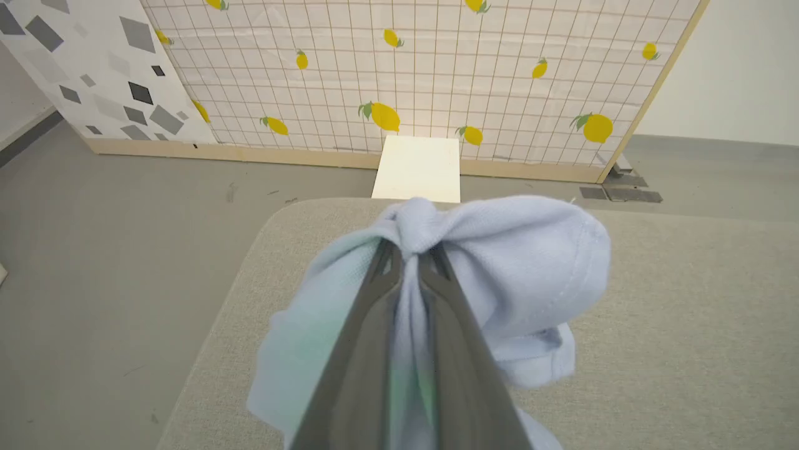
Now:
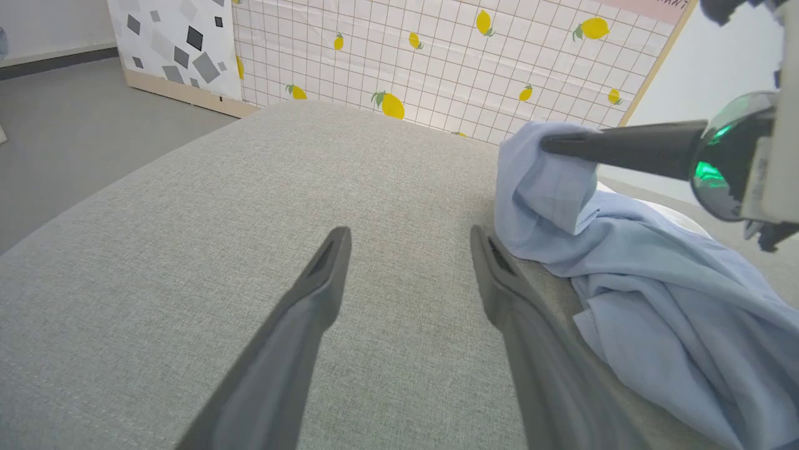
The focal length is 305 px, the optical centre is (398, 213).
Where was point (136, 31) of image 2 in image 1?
[76, 100]
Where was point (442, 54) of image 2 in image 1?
[429, 46]
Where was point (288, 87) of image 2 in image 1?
[262, 120]
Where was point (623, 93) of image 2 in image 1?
[661, 45]
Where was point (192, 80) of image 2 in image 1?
[157, 135]
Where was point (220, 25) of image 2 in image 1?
[161, 74]
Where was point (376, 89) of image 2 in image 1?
[360, 102]
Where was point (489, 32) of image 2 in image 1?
[483, 7]
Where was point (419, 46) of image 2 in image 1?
[399, 43]
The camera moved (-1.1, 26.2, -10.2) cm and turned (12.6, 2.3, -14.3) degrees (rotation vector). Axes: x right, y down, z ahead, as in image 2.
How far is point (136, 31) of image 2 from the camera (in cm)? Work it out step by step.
Match in image 1: (76, 100)
Lens distortion: too large to triangulate
Depth ≈ 107.0 cm
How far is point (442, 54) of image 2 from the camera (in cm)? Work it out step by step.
Match in image 1: (429, 46)
Lens distortion: small
Corrected for the turn = (429, 46) rotated by (-12.6, -2.3, 14.3) degrees = (443, 135)
Disparity in y = 135 - 54 = 81 px
Pixels from centre = 135 - 213 = -78 px
Depth = (focal length × move down - pixels from centre × move ahead) / disparity = (305 × 26.2 - (-78) × (-10.2)) / 81 = (7991 - 795.6) / 81 = 7195.4 / 81 = 88.8 cm
